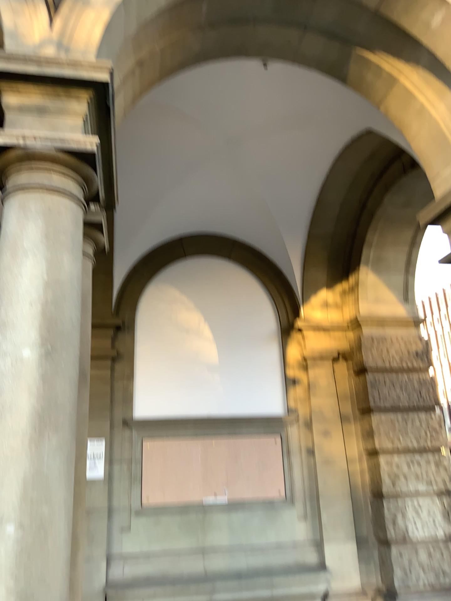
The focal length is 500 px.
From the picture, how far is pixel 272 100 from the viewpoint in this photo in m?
4.68

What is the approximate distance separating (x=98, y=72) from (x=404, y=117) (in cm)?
262

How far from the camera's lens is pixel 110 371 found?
9.37ft

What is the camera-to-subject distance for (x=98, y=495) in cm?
258

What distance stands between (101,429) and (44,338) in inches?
36.8

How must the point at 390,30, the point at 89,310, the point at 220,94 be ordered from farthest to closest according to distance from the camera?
the point at 220,94 → the point at 390,30 → the point at 89,310

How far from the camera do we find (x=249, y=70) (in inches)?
172

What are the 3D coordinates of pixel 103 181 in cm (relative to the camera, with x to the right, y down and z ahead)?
(-68, -64, 279)

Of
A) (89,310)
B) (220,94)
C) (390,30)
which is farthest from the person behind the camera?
(220,94)

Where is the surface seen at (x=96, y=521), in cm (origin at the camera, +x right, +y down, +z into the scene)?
(-65, 115, 251)

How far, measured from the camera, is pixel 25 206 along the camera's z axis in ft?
7.24

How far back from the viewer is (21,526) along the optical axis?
1.77m

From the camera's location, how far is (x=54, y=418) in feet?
6.36

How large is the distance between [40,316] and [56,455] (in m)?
0.55

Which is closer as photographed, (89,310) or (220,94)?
(89,310)

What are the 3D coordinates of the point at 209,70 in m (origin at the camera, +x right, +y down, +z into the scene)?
(-0.13, -1.93, 4.30)

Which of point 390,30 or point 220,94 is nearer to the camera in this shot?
point 390,30

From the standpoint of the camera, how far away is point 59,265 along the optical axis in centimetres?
213

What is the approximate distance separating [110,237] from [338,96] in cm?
266

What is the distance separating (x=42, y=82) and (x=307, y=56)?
252cm

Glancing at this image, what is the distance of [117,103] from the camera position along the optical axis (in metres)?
3.43

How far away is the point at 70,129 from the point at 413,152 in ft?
9.58
